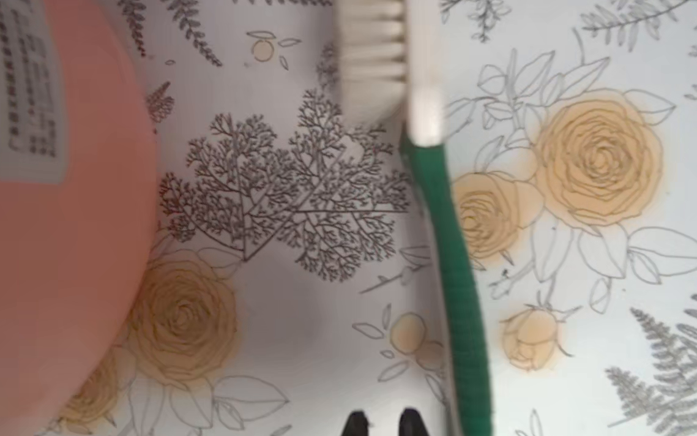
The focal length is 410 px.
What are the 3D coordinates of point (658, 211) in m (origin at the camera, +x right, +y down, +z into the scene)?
(0.097, -0.002, 0.123)

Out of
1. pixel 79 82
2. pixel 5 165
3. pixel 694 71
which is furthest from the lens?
pixel 694 71

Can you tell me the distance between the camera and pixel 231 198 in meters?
0.144

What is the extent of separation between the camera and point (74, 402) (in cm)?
15.4

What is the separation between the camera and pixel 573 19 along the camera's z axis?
0.126 metres

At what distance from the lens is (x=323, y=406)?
140mm

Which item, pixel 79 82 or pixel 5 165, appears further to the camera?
pixel 79 82

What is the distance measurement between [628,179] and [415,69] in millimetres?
75

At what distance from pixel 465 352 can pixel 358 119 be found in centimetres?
7.8

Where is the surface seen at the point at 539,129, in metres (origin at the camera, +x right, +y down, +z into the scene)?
(0.062, -0.027, 0.128)

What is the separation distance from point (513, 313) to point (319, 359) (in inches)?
2.54

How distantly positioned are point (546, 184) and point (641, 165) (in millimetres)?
30

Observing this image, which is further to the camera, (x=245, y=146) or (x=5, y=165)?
(x=245, y=146)

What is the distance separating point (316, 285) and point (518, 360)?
6.9 cm

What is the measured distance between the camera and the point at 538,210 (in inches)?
5.05

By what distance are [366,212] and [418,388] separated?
0.183 feet

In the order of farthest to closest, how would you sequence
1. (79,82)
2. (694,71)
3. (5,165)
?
(694,71), (79,82), (5,165)

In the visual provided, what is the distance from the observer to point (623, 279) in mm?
125

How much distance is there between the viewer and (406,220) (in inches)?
5.32

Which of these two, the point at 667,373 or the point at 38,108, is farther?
the point at 667,373

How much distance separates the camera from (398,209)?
0.444 feet

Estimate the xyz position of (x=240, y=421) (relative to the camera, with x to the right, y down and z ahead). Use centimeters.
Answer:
(-3.5, 6.3, 14.5)

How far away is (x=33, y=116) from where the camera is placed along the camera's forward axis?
8.2 cm
